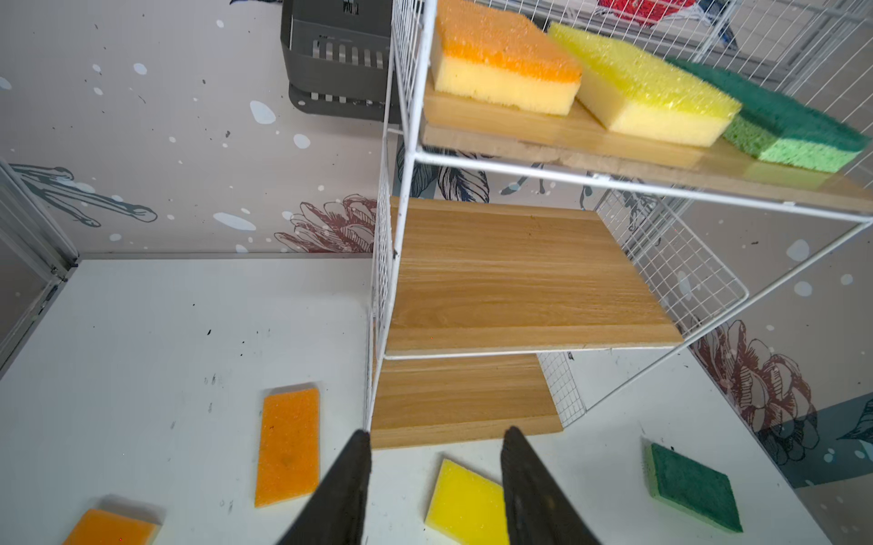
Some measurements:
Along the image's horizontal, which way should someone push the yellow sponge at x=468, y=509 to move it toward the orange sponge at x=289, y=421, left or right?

left

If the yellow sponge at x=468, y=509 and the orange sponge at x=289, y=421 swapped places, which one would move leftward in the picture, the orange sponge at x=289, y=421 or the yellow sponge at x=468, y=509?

the yellow sponge

